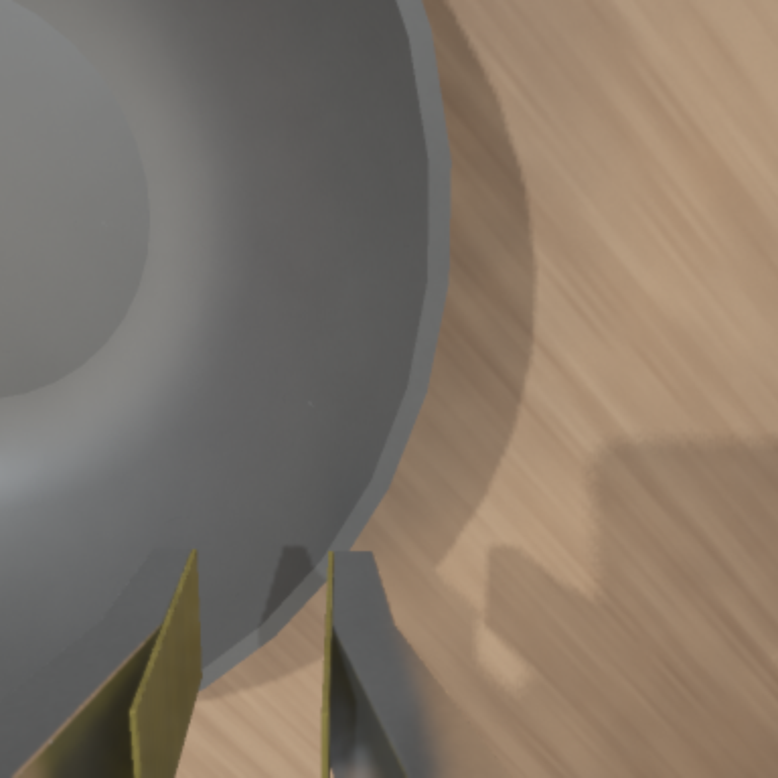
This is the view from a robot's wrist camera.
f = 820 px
> The bowl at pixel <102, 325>: lateral and vertical shift needed to align the TCP?
1: 3.8cm right / 2.5cm up
2: 3.8cm right / 2.5cm down
3: 3.8cm left / 2.5cm down
4: 3.8cm left / 2.5cm up
4
> What move in the gripper's own frame would carry the fingertips to the spot at pixel <584, 90>?
1: 5.4cm left / 6.9cm down / 6.5cm forward
2: 5.4cm right / 6.9cm up / 6.5cm forward
3: 5.4cm right / 6.9cm down / 6.5cm forward
4: 5.4cm left / 6.9cm up / 6.5cm forward
2
> Determine if the end effector, advanced 16cm along its pointing direction, would still be short of the bowl.
1: Yes
2: No
2
> How far does the hand have to reach forward to get level with the spot at pixel <600, 614>?
1: 6.9cm
2: 3.3cm
1
> The spot at pixel <600, 614>, relative to the gripper: left side or right side?
1: left
2: right
2
